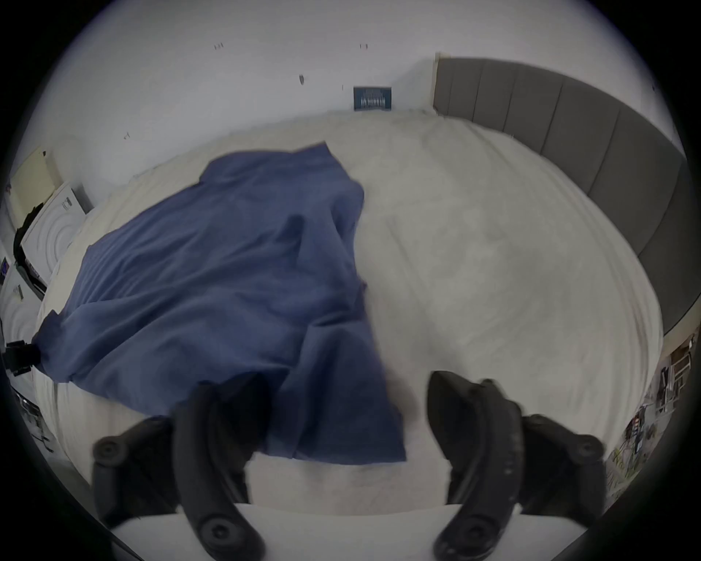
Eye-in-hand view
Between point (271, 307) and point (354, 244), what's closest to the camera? point (271, 307)
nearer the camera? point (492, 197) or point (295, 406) point (295, 406)
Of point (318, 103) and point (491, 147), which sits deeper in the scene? point (318, 103)
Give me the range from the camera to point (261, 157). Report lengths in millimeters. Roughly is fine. 262 mm
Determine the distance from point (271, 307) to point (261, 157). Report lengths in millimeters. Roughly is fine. 250 mm
